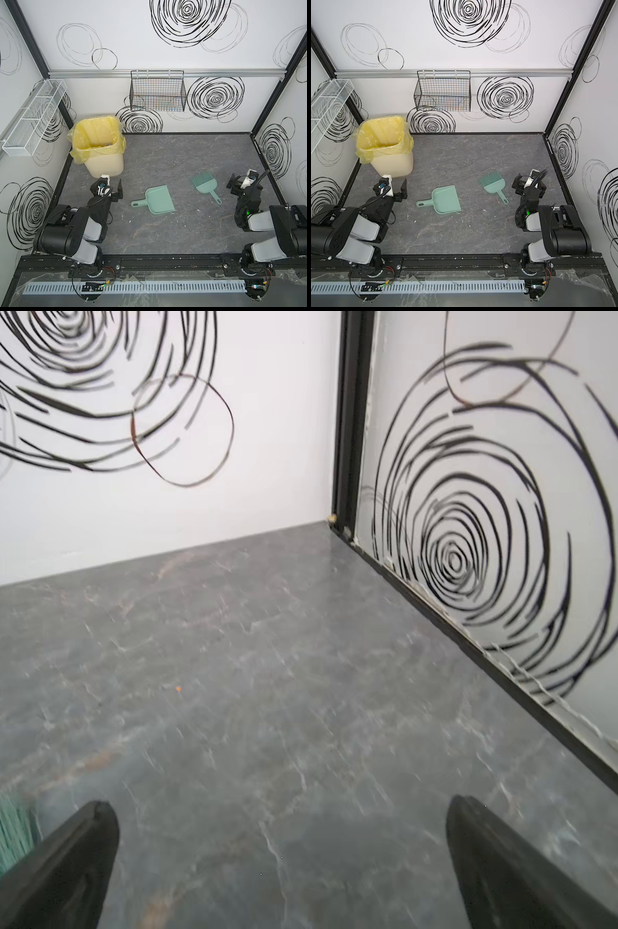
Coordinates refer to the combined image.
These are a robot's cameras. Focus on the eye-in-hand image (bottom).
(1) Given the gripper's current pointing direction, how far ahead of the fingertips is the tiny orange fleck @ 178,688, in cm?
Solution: 15.8
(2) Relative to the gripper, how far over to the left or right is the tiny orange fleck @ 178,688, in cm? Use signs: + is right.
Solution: -7.6
